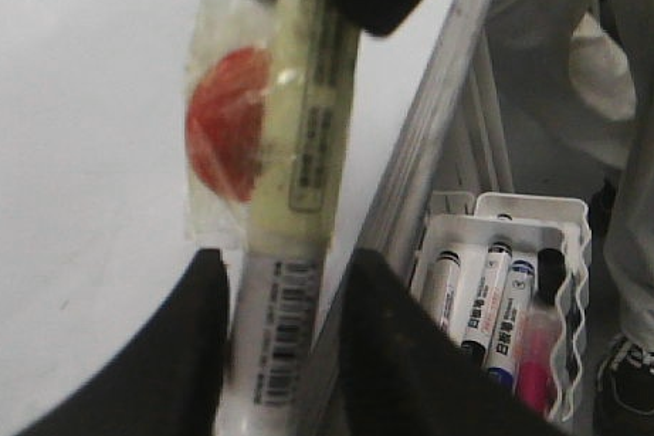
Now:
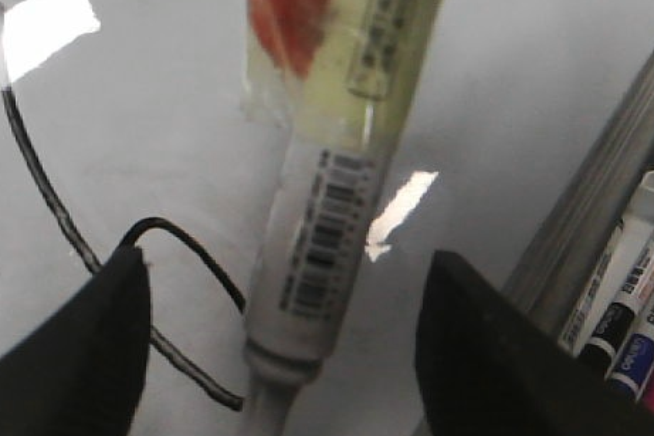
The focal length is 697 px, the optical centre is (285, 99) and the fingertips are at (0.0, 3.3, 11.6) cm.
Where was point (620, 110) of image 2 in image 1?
[393, 161]
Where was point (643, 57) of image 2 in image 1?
[406, 105]
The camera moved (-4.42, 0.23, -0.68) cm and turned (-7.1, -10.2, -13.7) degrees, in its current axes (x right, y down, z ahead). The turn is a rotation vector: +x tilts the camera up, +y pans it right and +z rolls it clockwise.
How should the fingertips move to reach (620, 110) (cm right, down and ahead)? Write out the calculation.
In image 1: (393, 161)
Lens distortion: small
Corrected for the turn = (393, 161) rotated by (7.1, 10.2, 13.7) degrees = (515, 116)
Parallax in x = 515 - 620 = -105 px
Pixels from centre = 515 - 285 = 230 px
Depth = (focal length * move right - pixels from centre * move ahead) / parallax = (697 * (-4.42) - 230 * (-0.68)) / (-105) = (-3080.74 - (-156.4)) / (-105) = -2924.34 / (-105) = 27.9 cm
Right of the camera: about 13.2 cm
Down from the camera: about 0.4 cm
From the fingertips = (right, down, depth) - fingertips = (13.2, 0.4, 27.9) - (0.0, 3.3, 11.6) = (13.2, -2.9, 16.3) cm
Between the fingers? no
